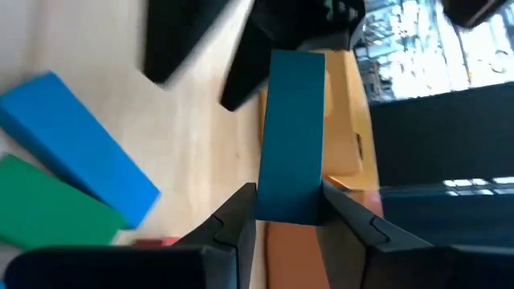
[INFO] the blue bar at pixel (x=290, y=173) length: 71 mm
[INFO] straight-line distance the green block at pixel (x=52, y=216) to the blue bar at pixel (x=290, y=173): 107 mm
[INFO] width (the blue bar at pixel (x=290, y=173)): 23 mm
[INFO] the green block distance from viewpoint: 115 mm
